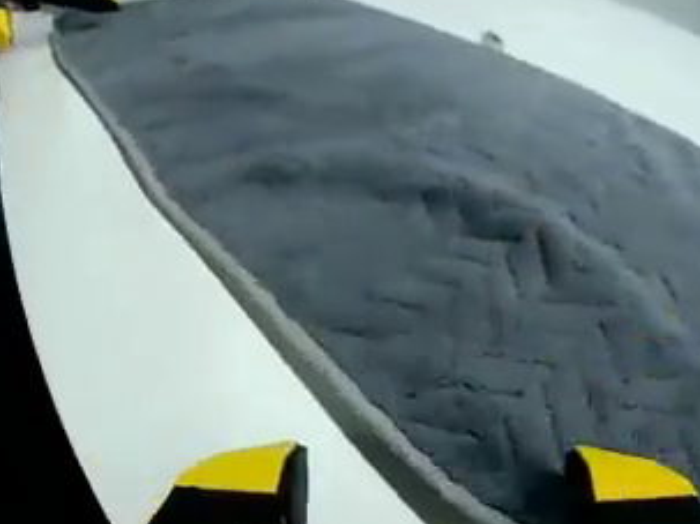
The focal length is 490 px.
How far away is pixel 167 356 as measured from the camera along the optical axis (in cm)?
18.7

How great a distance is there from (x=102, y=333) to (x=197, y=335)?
0.148 ft

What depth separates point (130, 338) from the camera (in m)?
0.193

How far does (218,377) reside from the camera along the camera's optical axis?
17.9cm

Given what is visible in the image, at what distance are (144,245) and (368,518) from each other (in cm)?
18.3

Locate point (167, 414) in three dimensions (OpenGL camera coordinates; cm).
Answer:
(-6.7, -5.5, -16.3)

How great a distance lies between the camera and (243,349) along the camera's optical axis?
192 millimetres

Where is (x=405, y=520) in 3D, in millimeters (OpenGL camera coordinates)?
(14, -78, -131)

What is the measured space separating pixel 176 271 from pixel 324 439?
120 millimetres

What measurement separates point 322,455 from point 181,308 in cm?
9.8

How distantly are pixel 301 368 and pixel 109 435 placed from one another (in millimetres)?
77

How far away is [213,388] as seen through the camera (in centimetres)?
17.4

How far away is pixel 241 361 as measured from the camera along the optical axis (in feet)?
0.613

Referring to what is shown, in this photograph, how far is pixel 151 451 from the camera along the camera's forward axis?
0.149 metres

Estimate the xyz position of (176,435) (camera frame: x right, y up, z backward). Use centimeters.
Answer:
(-6.1, -6.0, -15.5)

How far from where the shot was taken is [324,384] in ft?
0.572

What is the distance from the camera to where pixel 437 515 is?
0.132 metres

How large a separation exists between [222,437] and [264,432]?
1.5 centimetres
